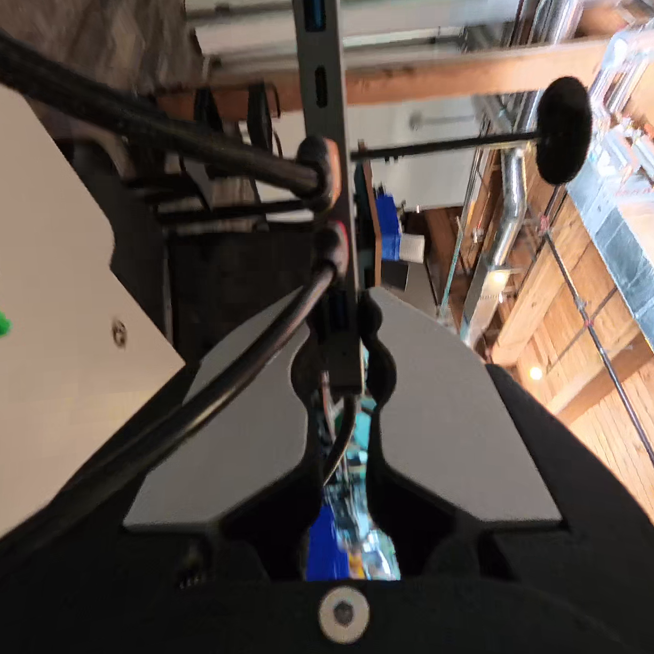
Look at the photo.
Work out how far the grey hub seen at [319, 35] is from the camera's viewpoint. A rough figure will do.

4 inches

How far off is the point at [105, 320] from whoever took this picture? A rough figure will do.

19 inches

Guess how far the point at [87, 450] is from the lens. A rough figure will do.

17 inches

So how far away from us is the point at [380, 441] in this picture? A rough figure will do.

3 inches

